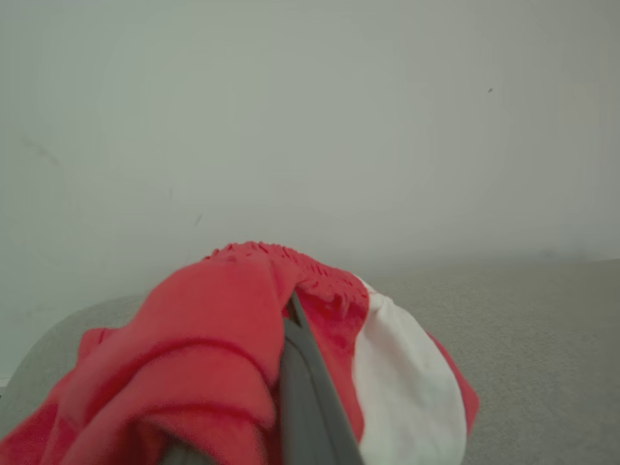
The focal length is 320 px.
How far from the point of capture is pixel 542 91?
1.409ft

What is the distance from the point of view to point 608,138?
50.0 cm

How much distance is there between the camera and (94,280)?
36.7 centimetres

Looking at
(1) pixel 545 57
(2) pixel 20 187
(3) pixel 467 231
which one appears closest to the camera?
(2) pixel 20 187

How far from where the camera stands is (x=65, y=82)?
26.9 centimetres

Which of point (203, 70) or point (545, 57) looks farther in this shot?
point (545, 57)

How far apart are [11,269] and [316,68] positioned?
1.384 ft

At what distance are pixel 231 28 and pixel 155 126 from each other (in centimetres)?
12.0

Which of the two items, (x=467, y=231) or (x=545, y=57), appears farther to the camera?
(x=467, y=231)

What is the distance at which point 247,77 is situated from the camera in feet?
1.051

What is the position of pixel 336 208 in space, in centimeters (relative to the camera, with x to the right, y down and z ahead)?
(3.3, -3.1, 42.9)

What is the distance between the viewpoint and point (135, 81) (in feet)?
0.947

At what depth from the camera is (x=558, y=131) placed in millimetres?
468

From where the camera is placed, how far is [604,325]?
1.025 ft

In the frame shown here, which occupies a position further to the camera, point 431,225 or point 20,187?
point 431,225

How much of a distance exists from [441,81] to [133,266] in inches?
16.97

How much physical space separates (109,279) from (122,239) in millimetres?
65

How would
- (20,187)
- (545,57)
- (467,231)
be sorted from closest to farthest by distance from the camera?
(20,187)
(545,57)
(467,231)

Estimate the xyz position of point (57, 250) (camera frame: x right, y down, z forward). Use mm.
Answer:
(-302, 20, 334)

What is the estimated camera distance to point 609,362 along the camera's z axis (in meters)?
0.257

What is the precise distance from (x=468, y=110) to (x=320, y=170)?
0.193 metres

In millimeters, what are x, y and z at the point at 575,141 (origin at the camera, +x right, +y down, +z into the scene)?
(370, -126, 486)

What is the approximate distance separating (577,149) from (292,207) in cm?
42.0
